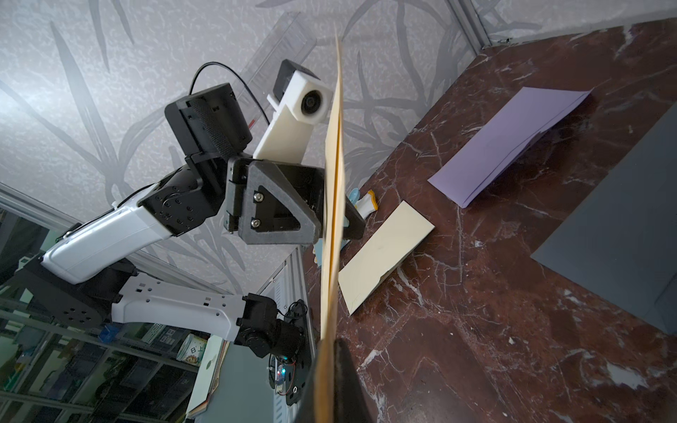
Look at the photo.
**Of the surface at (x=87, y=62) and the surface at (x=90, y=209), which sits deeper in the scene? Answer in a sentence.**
Of the two, the surface at (x=87, y=62) and the surface at (x=90, y=209), the farther is the surface at (x=90, y=209).

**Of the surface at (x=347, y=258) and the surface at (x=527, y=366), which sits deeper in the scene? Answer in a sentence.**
Of the two, the surface at (x=347, y=258) and the surface at (x=527, y=366), the farther is the surface at (x=347, y=258).

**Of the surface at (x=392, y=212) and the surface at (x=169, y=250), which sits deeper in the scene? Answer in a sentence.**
Of the two, the surface at (x=392, y=212) and the surface at (x=169, y=250), the farther is the surface at (x=169, y=250).

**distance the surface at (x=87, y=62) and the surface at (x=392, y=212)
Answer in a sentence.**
Going straight from the surface at (x=87, y=62) to the surface at (x=392, y=212) covers 0.719 metres.

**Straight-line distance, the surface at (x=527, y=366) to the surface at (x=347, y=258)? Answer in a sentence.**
As the crow flies, the surface at (x=527, y=366) to the surface at (x=347, y=258) is 0.360 metres.

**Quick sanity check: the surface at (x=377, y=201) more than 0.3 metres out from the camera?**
Yep

